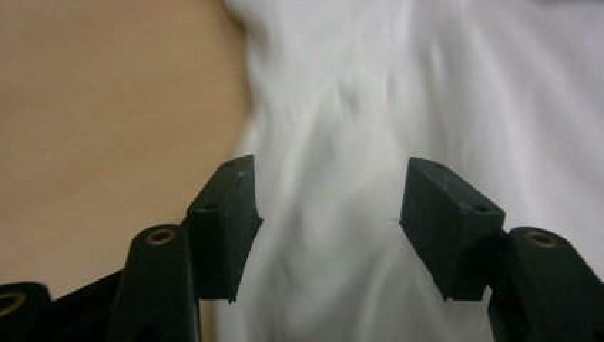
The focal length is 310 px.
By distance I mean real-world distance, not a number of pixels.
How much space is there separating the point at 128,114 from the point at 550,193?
227mm

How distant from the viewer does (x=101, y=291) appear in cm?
6.1

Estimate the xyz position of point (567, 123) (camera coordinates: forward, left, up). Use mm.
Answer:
(183, -159, 29)

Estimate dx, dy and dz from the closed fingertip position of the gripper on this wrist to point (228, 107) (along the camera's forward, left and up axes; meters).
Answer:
(0.053, 0.049, 0.042)

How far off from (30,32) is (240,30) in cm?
12.7

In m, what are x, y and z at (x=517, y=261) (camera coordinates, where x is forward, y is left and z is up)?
(0.062, -0.043, -0.018)

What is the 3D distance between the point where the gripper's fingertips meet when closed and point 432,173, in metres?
0.040

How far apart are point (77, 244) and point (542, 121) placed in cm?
24.9

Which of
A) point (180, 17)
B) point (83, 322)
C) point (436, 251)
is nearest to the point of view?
point (83, 322)

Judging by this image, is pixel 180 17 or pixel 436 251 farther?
pixel 180 17

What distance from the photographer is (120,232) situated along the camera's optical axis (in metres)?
0.127

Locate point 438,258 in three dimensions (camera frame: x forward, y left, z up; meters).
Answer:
(0.078, -0.034, -0.022)

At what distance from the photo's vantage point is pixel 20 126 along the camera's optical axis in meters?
0.150

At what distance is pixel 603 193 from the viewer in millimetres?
162

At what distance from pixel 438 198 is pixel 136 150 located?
0.447ft

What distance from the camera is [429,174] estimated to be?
3.26 inches

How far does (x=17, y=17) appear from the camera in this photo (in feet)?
0.642

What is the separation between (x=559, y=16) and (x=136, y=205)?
32.3 cm

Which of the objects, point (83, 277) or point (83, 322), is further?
point (83, 277)

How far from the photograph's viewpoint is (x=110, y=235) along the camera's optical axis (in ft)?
0.413

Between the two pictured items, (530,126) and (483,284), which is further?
(530,126)

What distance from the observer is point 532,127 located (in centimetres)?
18.3

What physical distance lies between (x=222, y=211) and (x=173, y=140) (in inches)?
3.88

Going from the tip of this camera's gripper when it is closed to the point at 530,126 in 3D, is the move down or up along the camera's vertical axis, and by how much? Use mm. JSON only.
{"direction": "up", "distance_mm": 34}

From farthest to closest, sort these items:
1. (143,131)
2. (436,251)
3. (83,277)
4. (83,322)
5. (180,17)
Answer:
(180,17) > (143,131) > (83,277) > (436,251) > (83,322)

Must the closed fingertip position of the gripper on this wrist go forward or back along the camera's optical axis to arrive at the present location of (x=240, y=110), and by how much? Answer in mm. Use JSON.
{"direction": "forward", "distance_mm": 53}

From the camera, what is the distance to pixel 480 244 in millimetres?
70
